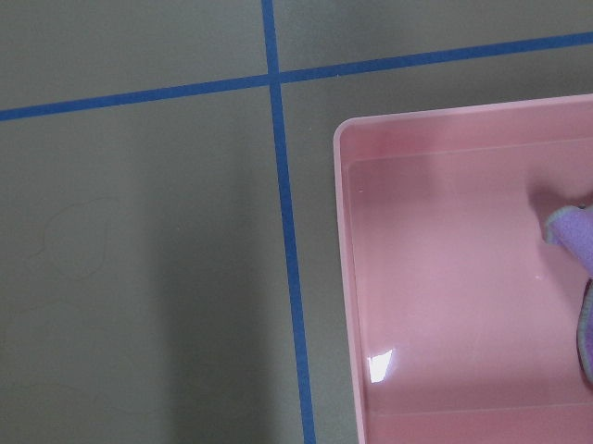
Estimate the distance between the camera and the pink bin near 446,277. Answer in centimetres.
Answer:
~36.6 cm
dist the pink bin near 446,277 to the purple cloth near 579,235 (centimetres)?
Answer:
~10.3 cm
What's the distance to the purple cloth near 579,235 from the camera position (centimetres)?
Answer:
~30.7 cm
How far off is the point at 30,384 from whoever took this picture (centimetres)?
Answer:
~39.5 cm
